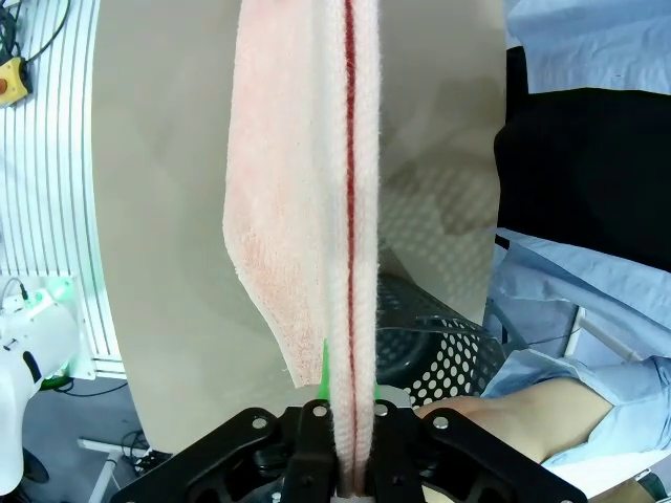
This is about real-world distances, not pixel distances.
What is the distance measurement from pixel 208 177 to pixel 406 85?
0.292m

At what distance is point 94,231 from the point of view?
605 mm

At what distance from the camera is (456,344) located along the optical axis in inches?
21.07

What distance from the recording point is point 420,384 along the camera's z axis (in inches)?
22.95

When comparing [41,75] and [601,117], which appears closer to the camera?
[601,117]

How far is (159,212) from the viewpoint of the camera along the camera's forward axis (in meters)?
0.478

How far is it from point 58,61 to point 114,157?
0.323 metres

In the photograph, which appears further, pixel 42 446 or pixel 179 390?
pixel 42 446

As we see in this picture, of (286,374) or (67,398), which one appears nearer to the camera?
(286,374)

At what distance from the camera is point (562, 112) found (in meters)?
0.392

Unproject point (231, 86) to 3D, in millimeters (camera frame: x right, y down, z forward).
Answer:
(-139, -224, 444)

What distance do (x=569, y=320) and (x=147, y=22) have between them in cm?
202.7

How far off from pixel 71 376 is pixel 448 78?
3.042 ft

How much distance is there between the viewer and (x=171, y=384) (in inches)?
21.93

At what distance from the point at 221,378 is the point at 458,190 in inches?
18.23

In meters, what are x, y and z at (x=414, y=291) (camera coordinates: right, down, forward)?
(0.093, 0.039, 0.450)

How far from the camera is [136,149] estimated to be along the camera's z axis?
449 mm

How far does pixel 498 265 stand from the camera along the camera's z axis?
0.557 m

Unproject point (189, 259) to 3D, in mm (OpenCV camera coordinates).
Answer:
(-208, 0, 503)

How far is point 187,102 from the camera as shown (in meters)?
0.441

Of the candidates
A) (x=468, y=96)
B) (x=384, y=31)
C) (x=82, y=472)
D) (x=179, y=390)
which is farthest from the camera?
(x=82, y=472)

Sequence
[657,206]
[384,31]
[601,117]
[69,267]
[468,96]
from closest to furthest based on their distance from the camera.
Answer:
[657,206] < [601,117] < [384,31] < [468,96] < [69,267]

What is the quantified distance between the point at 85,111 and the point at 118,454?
6.135 ft
